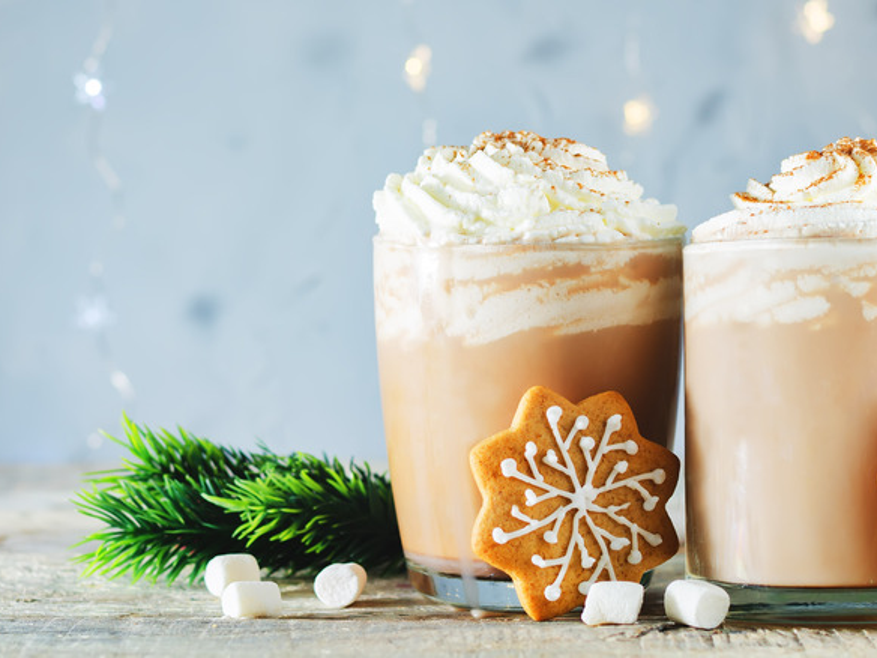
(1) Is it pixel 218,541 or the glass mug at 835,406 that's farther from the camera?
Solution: pixel 218,541
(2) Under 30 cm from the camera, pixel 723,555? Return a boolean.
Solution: False
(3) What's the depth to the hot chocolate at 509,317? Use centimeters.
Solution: 45.5
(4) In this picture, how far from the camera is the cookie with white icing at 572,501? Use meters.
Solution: 0.450
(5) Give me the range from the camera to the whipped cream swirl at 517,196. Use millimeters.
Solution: 459
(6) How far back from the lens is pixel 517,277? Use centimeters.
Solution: 45.3
